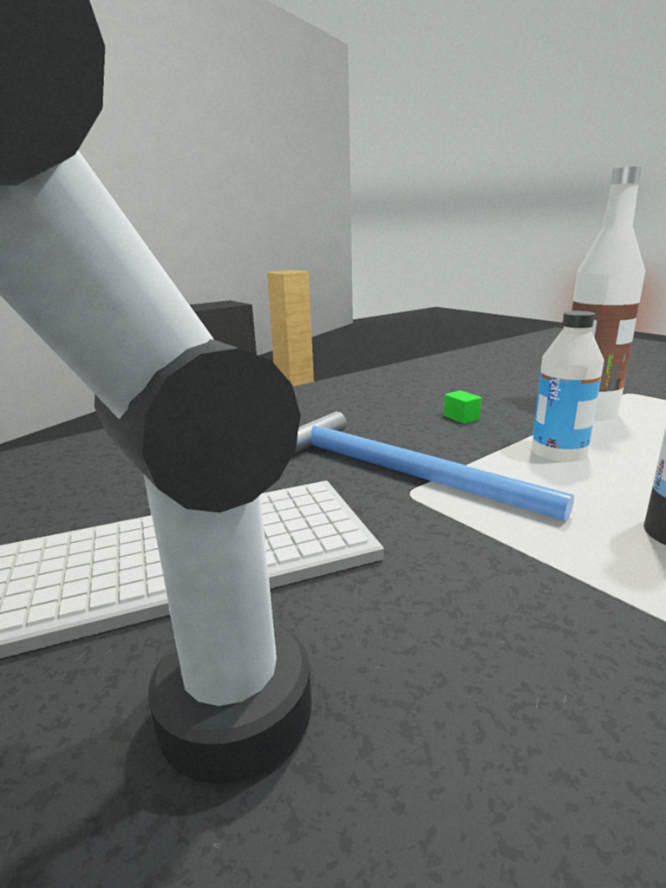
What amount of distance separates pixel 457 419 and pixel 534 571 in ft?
1.10

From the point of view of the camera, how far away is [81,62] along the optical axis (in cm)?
13.2

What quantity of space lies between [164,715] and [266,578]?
3.20 inches

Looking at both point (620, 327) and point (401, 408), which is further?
point (401, 408)

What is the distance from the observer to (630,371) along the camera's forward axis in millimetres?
911

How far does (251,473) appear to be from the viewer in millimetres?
207

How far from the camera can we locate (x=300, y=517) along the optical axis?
455 mm

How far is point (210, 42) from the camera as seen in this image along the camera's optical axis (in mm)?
3382

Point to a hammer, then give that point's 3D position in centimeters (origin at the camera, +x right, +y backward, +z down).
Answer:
[434, 468], at (10.3, -52.5, 2.5)

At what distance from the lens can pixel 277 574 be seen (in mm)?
386

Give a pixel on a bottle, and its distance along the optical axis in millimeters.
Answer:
(568, 391), 547 millimeters

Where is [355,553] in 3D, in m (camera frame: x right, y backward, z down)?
(0.017, -0.407, 0.086)

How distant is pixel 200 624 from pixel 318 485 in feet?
0.92

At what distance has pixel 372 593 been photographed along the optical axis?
38.2 centimetres

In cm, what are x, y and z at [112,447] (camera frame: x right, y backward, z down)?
(-28.1, -66.1, 0.5)

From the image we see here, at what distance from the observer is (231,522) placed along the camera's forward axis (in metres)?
0.22

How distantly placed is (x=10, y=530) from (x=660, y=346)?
1181 mm

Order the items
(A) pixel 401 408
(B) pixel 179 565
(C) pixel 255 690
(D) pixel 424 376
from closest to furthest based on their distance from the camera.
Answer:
1. (B) pixel 179 565
2. (C) pixel 255 690
3. (A) pixel 401 408
4. (D) pixel 424 376

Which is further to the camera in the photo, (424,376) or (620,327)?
(424,376)
